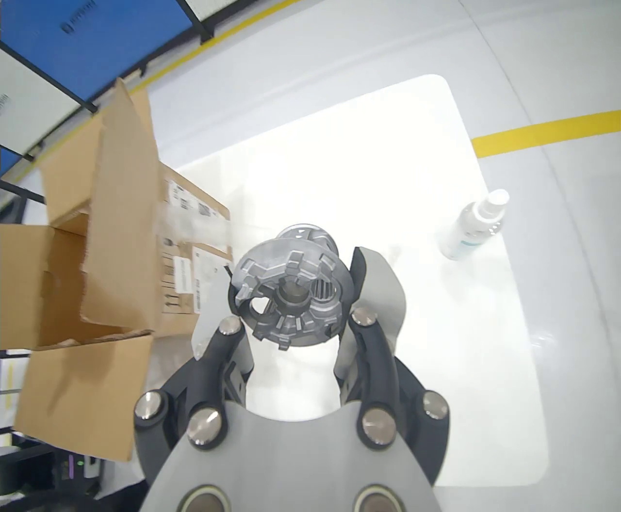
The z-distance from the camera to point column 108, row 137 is 21cm.
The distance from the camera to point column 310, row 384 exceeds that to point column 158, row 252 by 6cm.
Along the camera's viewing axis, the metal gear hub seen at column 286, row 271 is 10cm out.
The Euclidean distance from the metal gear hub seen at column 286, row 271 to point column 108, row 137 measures 24cm.
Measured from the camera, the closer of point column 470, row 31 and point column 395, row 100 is point column 395, row 100.
